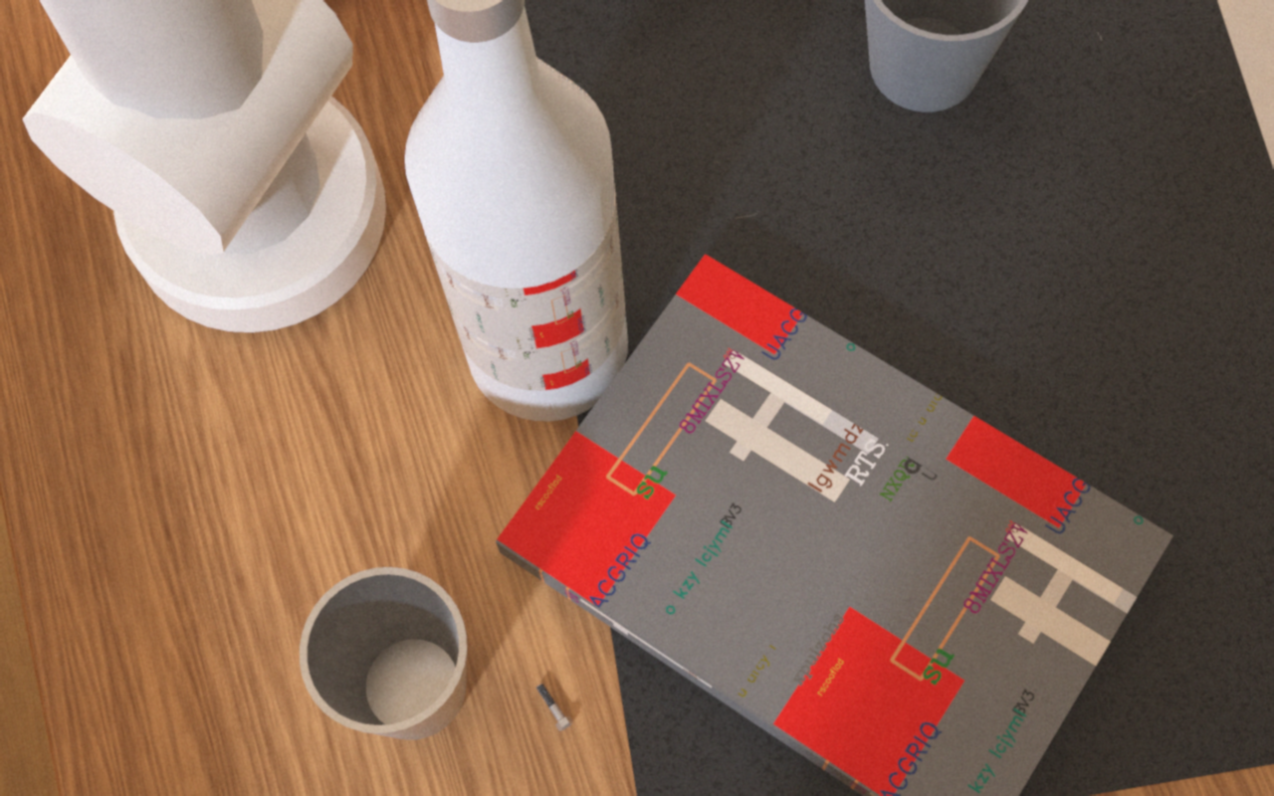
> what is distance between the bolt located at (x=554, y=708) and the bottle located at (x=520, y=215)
Roughly 239 millimetres
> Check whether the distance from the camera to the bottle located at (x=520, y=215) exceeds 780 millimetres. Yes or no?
No
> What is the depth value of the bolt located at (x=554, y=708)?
Roughly 729 millimetres
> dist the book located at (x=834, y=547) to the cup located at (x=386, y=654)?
Roughly 202 millimetres
